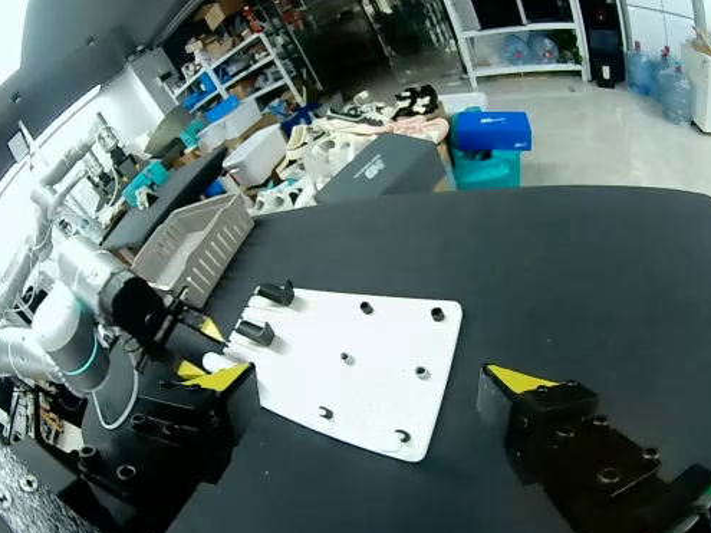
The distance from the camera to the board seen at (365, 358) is 29.5cm.
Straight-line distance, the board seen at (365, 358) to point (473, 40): 321.5cm.
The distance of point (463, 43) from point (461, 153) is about 197.7cm.
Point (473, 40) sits 221.2cm from the camera.
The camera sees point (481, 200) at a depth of 37.5cm.
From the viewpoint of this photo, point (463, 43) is 219.7cm away.
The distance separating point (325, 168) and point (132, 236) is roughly 111.4cm.
